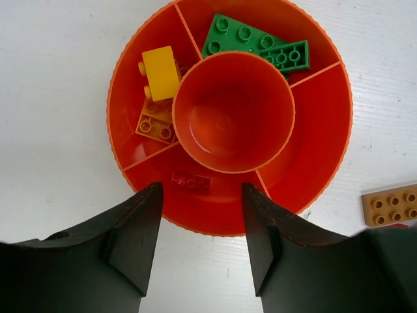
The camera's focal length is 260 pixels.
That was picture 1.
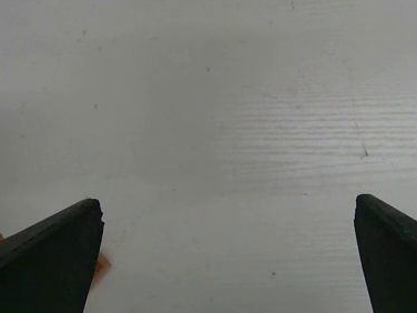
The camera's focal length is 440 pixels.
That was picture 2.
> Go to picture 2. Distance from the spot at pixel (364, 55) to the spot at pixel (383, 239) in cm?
20.6 centimeters
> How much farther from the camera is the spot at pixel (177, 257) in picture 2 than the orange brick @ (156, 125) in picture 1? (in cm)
9.9 centimeters
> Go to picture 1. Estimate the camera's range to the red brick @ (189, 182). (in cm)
21.4 centimeters
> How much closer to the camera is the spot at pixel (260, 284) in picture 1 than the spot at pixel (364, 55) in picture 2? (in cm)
19.5 centimeters
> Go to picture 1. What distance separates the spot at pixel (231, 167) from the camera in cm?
14.2 centimeters
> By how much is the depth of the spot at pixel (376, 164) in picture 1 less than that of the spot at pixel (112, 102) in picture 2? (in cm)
7.3 centimeters
